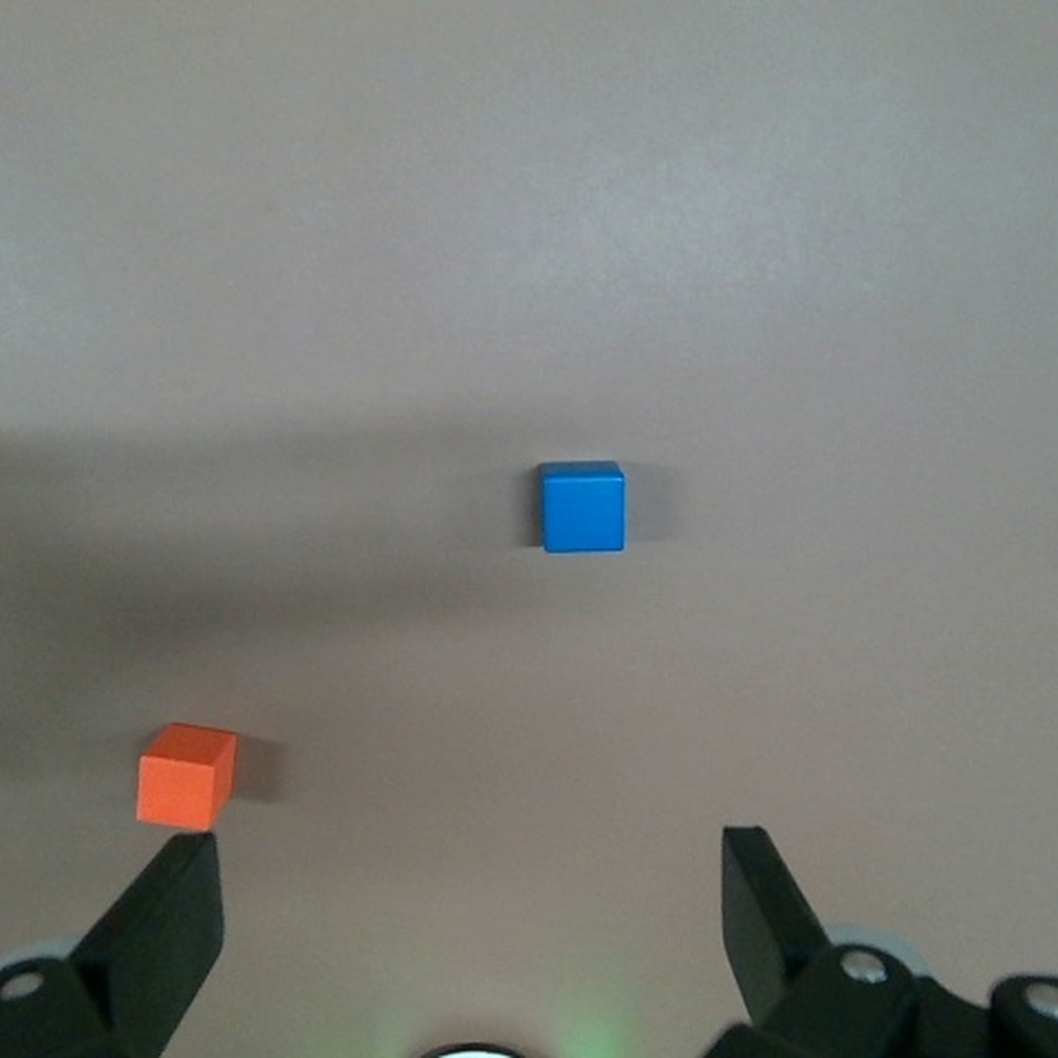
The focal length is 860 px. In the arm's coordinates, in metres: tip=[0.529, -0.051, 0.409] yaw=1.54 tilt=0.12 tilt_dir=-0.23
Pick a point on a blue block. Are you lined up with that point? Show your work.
Blue block: at (583, 503)
Spot straight below the gripper: (520, 476)
Gap right in the image ~ 0.039 m
Gap up in the image ~ -0.009 m
Image right, in the arm's axes = (cos(yaw), sin(yaw)) = (cos(1.54), sin(1.54)) = (0.031, 1.000)
Image up, in the arm's axes = (-sin(yaw), cos(yaw)) = (-1.000, 0.031)
Move = gap right * image right + gap up * image up = 0.039 * (0.031, 1.000) + (-0.009) * (-1.000, 0.031) = (0.010, 0.039) m
New position = tip + move = (0.529, -0.051) + (0.010, 0.039) = (0.539, -0.012) m
Distance to move = sqrt(0.010**2 + 0.039**2) = 0.040 m
Lined up (within 0.02 m)? 0.040 >= 0.02, so no
